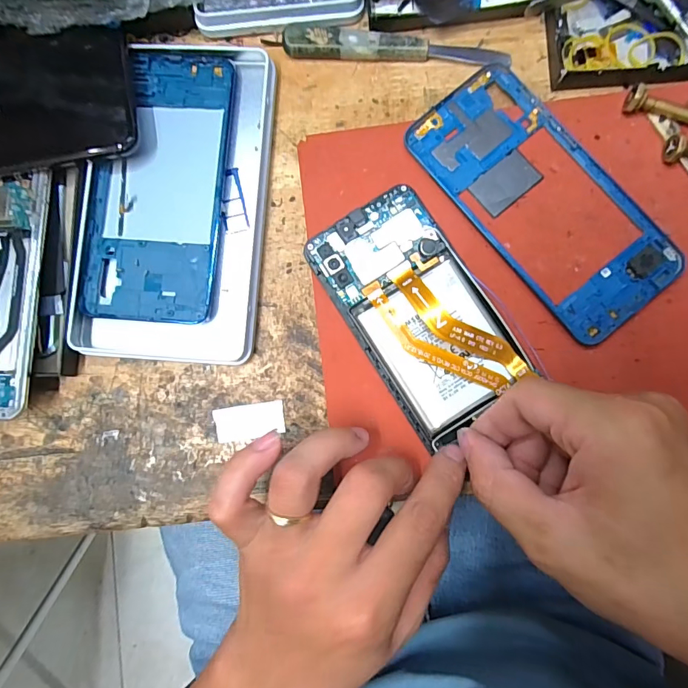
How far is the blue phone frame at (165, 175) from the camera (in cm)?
25.3
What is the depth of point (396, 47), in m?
0.25
